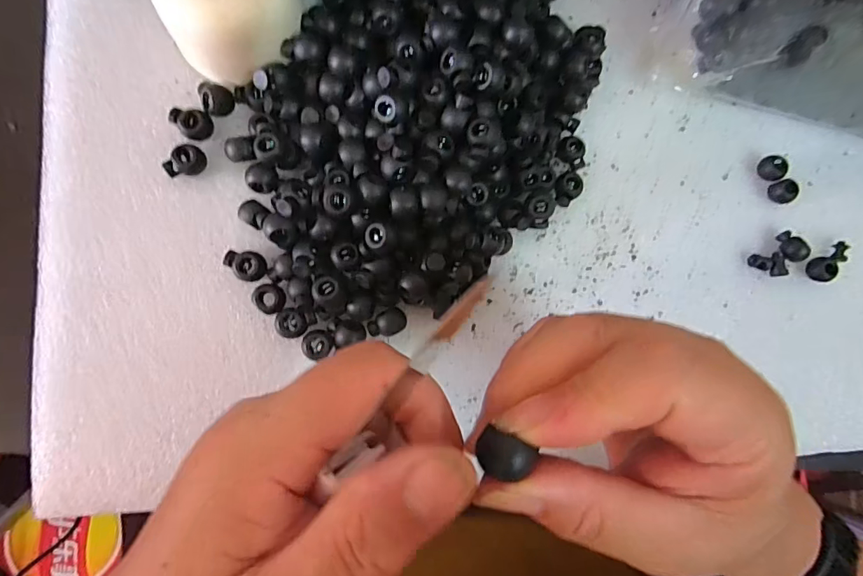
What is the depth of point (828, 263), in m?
0.28
